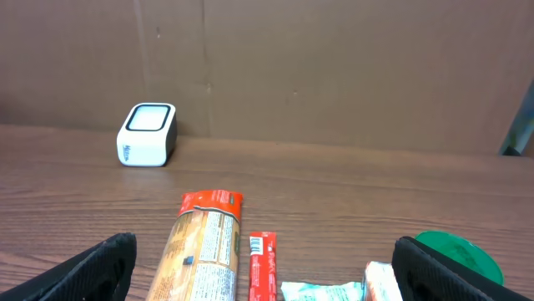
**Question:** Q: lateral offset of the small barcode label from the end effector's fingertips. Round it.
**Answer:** Left by 1 cm.

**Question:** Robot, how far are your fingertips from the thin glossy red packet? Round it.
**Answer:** ~21 cm.

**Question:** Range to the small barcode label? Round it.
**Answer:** ~34 cm.

